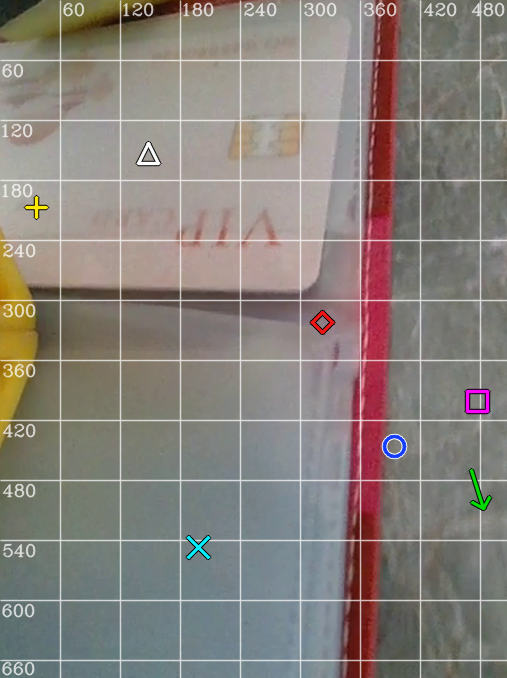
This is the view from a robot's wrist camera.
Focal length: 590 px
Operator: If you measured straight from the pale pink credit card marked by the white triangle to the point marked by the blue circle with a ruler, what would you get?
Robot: 0.061 m
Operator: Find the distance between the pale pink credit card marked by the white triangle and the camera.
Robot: 0.097 m
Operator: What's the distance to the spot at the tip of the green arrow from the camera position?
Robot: 0.070 m
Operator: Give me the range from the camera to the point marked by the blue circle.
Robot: 0.076 m
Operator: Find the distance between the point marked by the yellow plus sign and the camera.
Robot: 0.098 m
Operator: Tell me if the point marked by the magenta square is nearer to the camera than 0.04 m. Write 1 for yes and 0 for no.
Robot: 0
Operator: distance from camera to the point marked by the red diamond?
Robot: 0.082 m
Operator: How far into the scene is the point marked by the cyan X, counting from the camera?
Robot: 0.072 m
